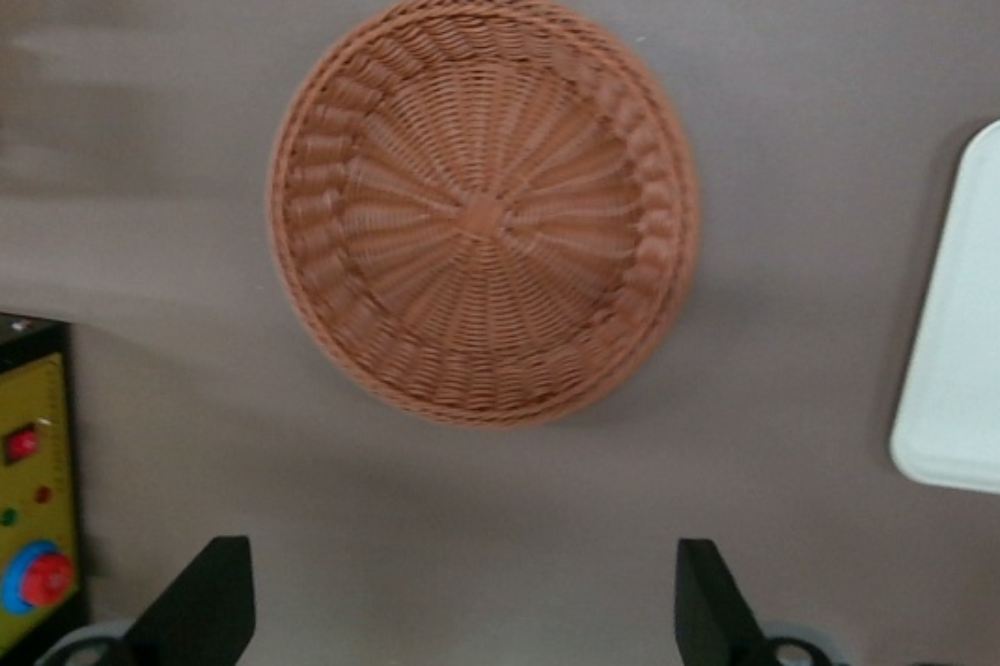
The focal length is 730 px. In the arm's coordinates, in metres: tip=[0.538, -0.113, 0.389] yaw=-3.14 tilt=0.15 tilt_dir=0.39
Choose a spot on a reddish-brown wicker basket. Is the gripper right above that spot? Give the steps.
Reddish-brown wicker basket: pixel (484, 185)
Going straight down, the gripper lands at: (576, 275)
Offset right in the image ≈ -0.067 m
Offset up in the image ≈ 0.064 m
Image right, in the arm's axes = (cos(yaw), sin(yaw)) = (cos(-3.14), sin(-3.14)) = (-1.000, -0.002)
Image up, in the arm's axes = (-sin(yaw), cos(yaw)) = (0.002, -1.000)
Move = offset right × image right + offset up × image up = -0.067 × (-1.000, -0.002) + 0.064 × (0.002, -1.000) = (0.067, -0.064) m
Target = tip + move = (0.538, -0.113) + (0.067, -0.064) = (0.605, -0.177) m
Length of the move = √(0.067² + (-0.064)²) = 0.093 m
Lined up (within 0.02 m)? 0.093 ≥ 0.02, so no
